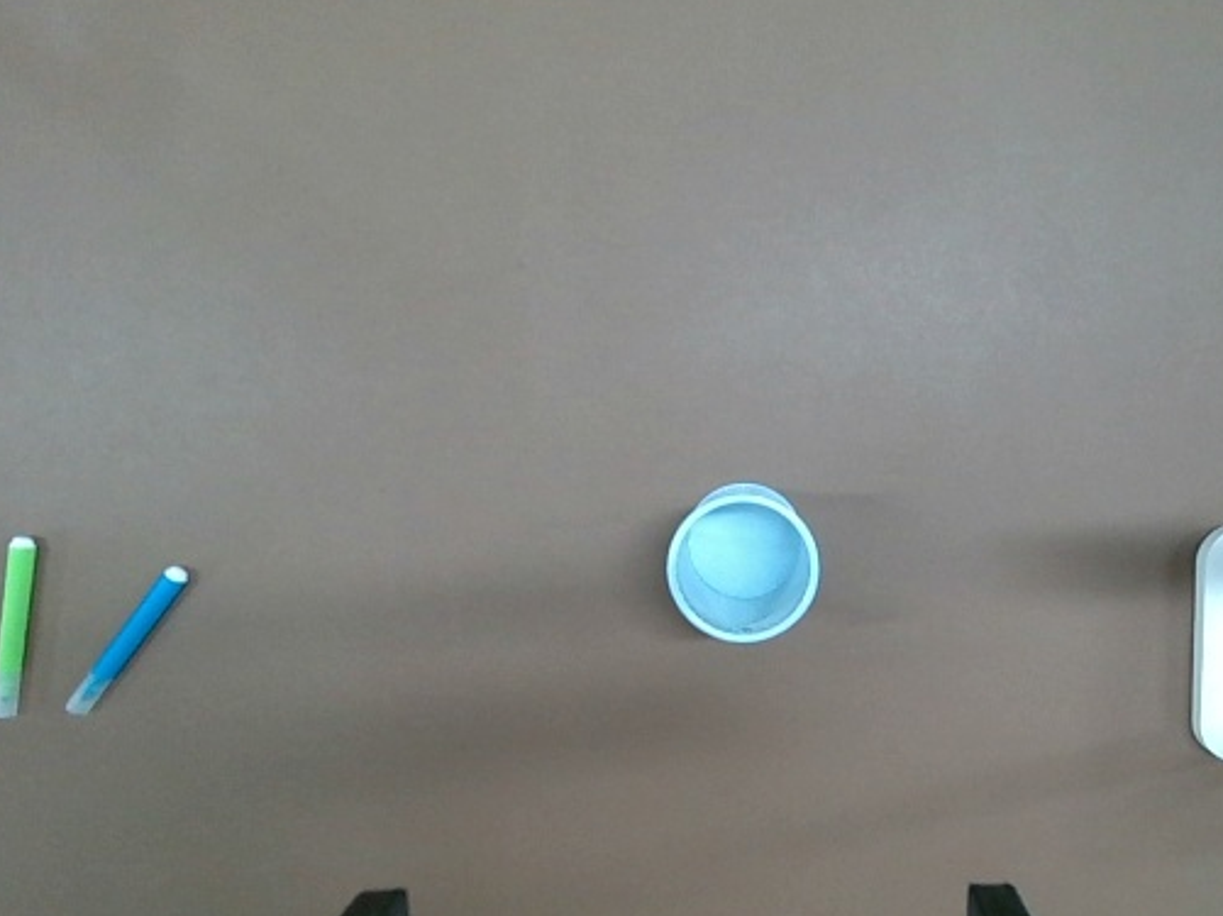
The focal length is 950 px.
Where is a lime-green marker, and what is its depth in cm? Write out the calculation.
Position in the image: (23, 548)
Edge pixels: (4, 718), (24, 535)
Apparent span = √((24 − 4)² + (718 − 535)²) = 184 px
Actual span ≈ 13.4 cm
Depth = focal length × actual span / apparent span = 950 × 13.4 / 184 = 69.2 cm
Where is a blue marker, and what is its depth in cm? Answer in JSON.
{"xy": [174, 577], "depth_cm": 65.2}
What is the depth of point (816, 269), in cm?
63.1
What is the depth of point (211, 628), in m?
0.67
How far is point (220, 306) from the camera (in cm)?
63.8
